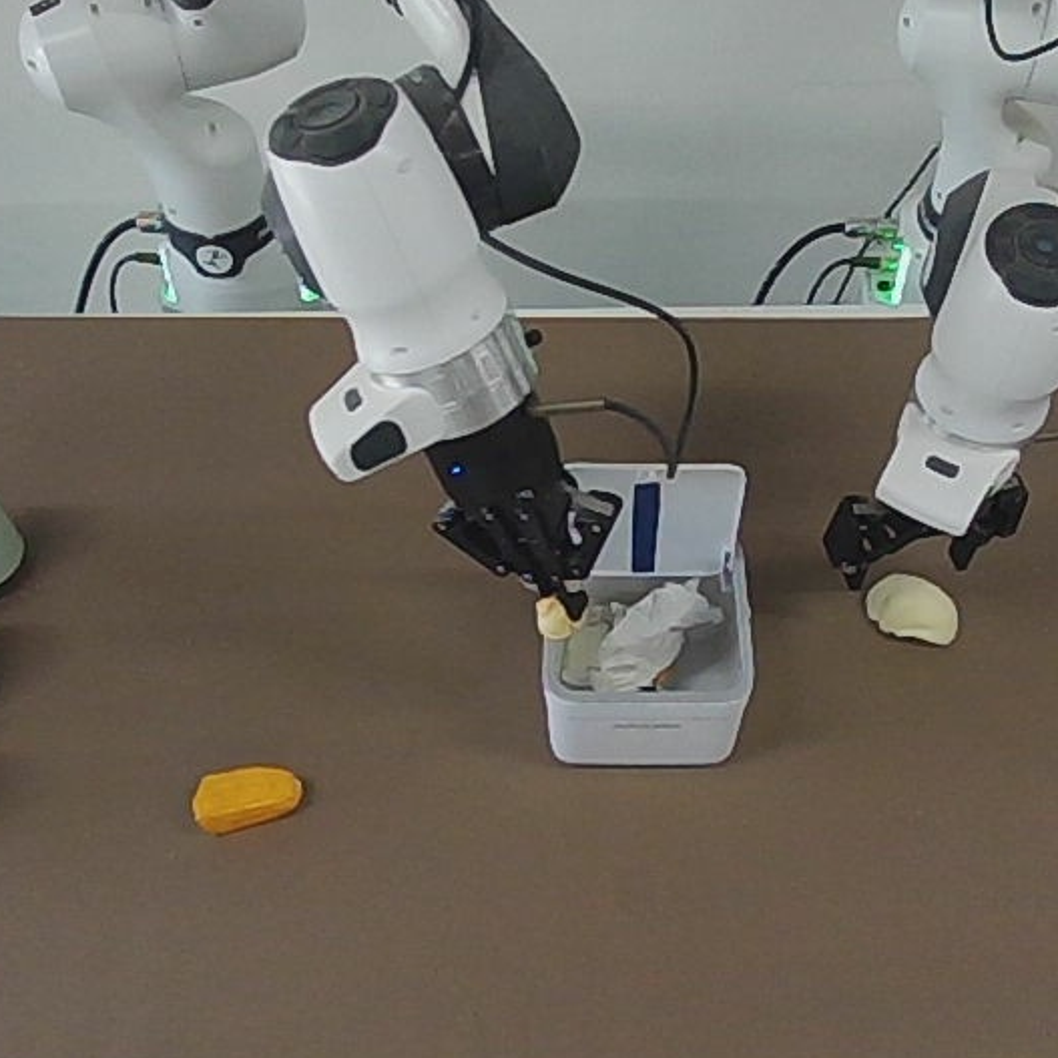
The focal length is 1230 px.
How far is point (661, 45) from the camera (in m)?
1.70
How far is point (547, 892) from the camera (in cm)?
89.7
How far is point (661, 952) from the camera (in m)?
0.87
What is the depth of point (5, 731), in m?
0.96
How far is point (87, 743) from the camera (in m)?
0.95
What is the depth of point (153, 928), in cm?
87.4
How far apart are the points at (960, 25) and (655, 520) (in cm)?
58.1
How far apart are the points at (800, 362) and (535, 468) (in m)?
0.57
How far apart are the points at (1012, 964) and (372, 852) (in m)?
0.47
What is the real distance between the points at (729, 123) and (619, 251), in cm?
28.6
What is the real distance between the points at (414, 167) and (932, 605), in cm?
59.6
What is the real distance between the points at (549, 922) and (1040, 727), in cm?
41.8
